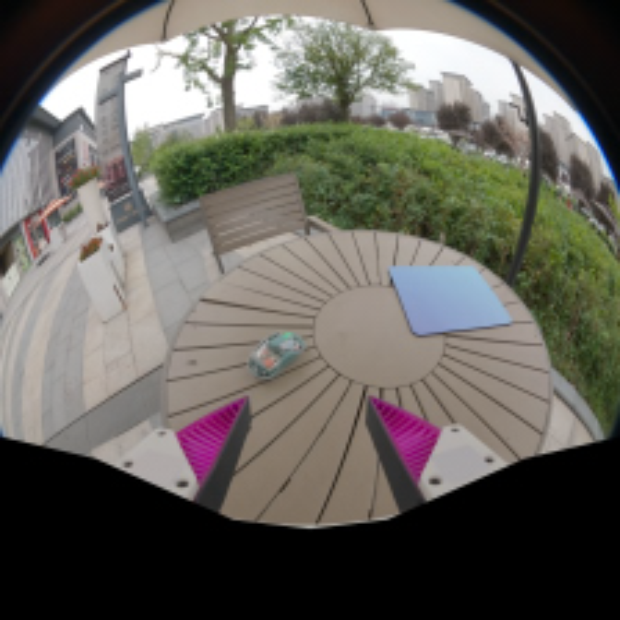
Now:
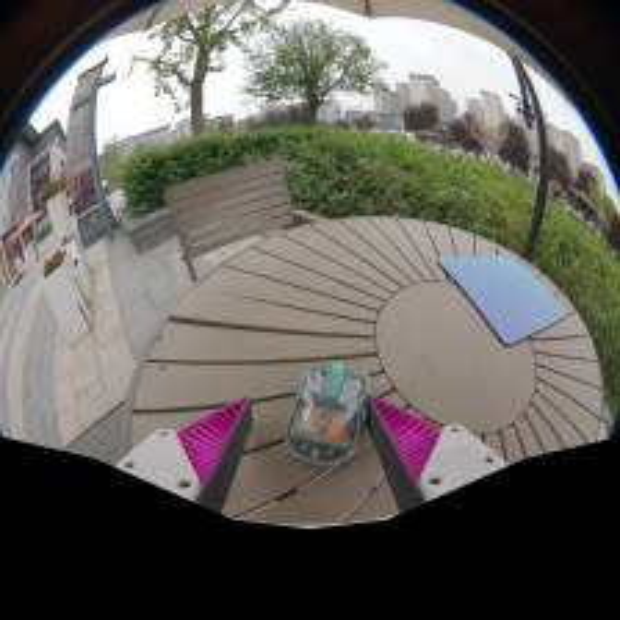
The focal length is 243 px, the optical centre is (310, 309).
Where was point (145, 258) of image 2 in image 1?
[178, 246]
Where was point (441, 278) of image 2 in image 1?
[385, 282]
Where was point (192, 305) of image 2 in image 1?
[215, 293]
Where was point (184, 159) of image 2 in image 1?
[216, 155]
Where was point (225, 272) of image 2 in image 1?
[239, 272]
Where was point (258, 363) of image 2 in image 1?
[247, 327]
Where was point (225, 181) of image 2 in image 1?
[249, 191]
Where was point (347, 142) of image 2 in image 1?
[372, 144]
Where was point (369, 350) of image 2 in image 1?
[308, 324]
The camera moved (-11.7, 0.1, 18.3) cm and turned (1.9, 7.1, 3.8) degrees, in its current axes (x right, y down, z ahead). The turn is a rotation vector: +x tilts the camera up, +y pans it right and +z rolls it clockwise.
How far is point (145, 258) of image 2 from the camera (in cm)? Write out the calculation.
In image 1: (178, 246)
Lens distortion: too large to triangulate
Estimated depth: about 222.5 cm
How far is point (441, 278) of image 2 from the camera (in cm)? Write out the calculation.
In image 1: (385, 282)
Lens distortion: too large to triangulate
Estimated depth: about 35.0 cm
